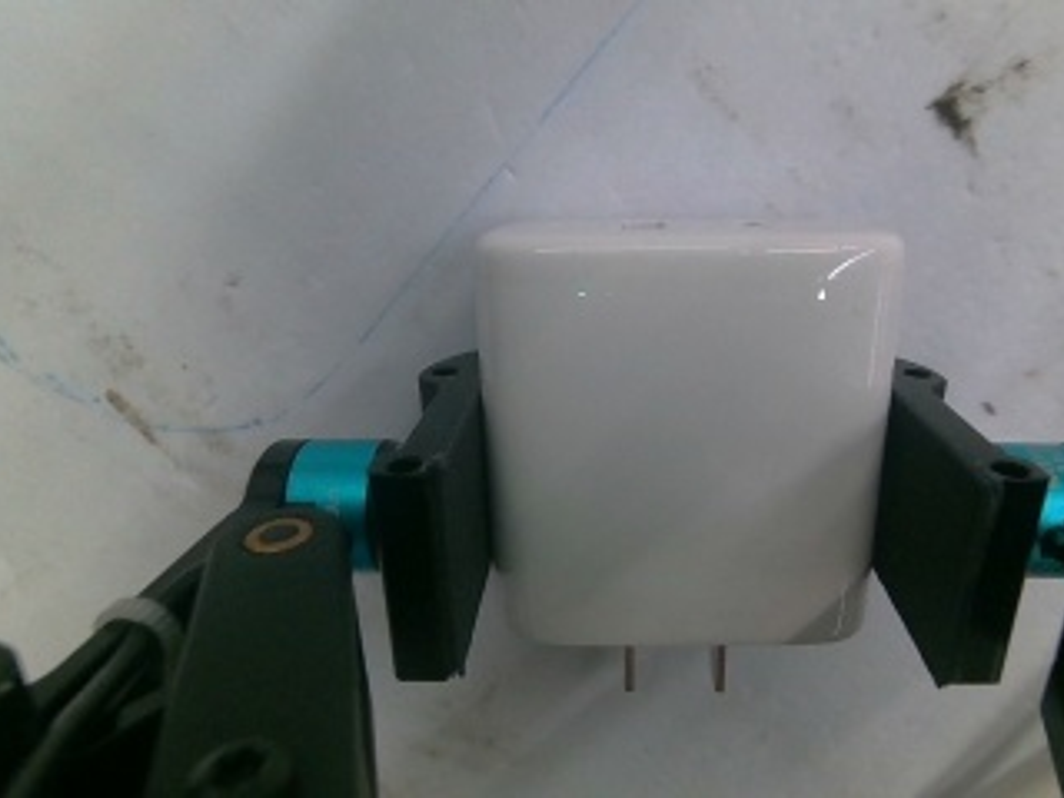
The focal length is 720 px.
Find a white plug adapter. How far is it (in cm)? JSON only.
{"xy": [689, 340], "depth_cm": 6.9}
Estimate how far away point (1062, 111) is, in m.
0.095
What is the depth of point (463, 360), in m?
0.100
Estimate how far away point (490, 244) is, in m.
0.069
